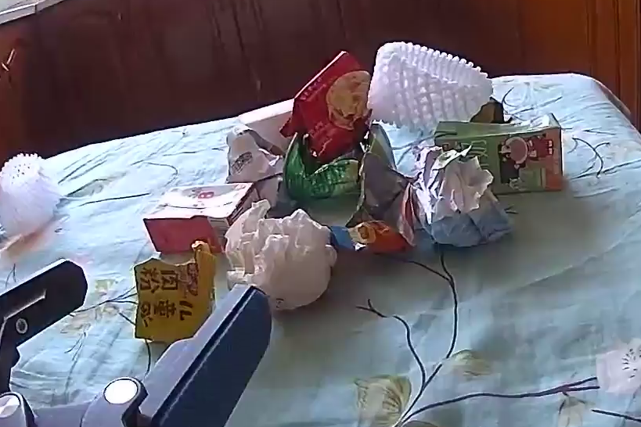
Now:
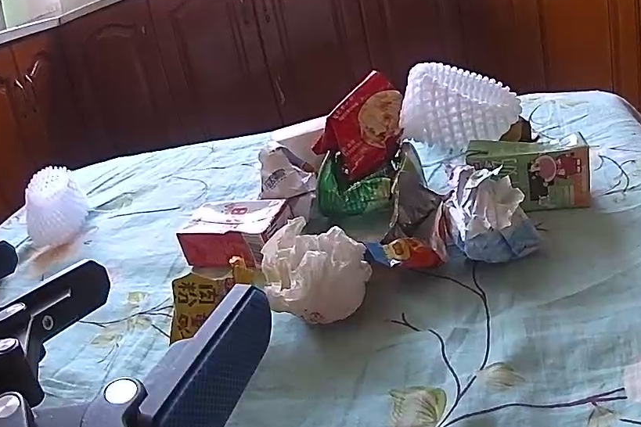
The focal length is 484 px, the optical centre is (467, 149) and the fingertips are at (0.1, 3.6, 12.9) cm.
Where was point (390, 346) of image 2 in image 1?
[355, 333]
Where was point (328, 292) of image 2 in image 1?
[291, 277]
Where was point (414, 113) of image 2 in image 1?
[383, 94]
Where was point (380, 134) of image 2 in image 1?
[349, 116]
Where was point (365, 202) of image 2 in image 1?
[332, 185]
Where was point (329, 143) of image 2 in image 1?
[297, 125]
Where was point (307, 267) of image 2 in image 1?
[270, 252]
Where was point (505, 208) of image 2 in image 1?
[473, 190]
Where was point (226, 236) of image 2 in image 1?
[192, 221]
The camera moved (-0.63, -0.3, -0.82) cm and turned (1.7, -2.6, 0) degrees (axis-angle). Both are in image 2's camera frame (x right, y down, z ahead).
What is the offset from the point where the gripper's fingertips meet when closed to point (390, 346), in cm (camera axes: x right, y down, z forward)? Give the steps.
Same point in image 1: (355, 333)
Lens distortion: too large to triangulate
Estimated depth ≈ 23.2 cm
Right of the camera ≈ -4.0 cm
Down from the camera ≈ 10.1 cm
From the fingertips = (right, down, depth) − fingertips = (-4.0, 10.1, 23.2) − (0.1, 3.6, 12.9) = (-4.1, 6.5, 10.3) cm
Between the fingers? no
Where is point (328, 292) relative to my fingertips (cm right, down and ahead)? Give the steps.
Same point in image 1: (291, 277)
Lens distortion: too large to triangulate
Estimated depth ≈ 24.1 cm
Right of the camera ≈ -7.4 cm
Down from the camera ≈ 7.6 cm
From the fingertips = (right, down, depth) − fingertips = (-7.4, 7.6, 24.1) − (0.1, 3.6, 12.9) = (-7.5, 4.0, 11.2) cm
Between the fingers? no
